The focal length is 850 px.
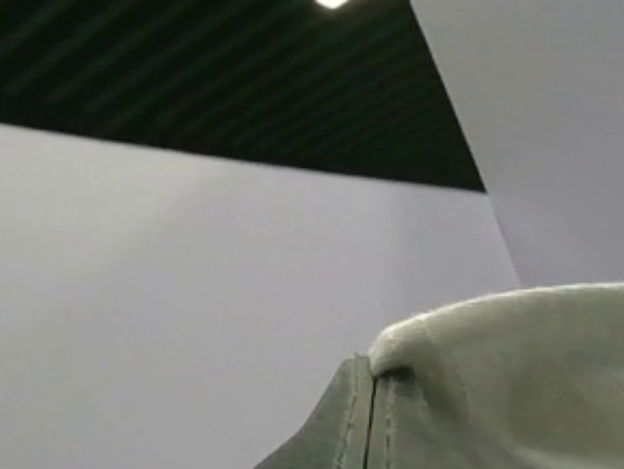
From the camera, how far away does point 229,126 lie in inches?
137.75

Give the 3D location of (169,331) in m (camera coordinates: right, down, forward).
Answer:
(-0.094, 0.065, 0.577)

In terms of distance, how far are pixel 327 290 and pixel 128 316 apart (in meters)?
0.206

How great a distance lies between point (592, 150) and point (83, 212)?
61.2cm

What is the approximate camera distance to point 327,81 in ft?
10.820

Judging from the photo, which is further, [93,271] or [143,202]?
[143,202]

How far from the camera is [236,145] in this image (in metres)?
3.616

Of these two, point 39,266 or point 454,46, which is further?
point 454,46

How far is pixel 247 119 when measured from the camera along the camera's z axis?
3.469 m

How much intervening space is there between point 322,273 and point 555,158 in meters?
0.393

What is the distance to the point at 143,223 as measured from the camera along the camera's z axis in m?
0.598

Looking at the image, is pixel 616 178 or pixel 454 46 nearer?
pixel 616 178

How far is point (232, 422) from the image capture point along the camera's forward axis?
0.585m

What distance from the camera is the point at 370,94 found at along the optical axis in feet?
11.141

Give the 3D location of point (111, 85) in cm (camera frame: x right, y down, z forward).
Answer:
(-70.4, -52.6, 313.7)

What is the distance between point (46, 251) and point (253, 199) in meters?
0.201

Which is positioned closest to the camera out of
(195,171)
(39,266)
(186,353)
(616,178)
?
(39,266)

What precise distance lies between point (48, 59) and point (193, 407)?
262.8cm

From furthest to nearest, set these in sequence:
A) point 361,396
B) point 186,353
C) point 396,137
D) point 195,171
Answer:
point 396,137
point 195,171
point 186,353
point 361,396

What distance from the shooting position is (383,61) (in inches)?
126.70

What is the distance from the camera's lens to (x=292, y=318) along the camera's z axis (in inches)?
26.54

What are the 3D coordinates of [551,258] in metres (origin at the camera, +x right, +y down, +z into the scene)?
(0.283, 0.028, 0.974)

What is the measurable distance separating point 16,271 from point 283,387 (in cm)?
21.4
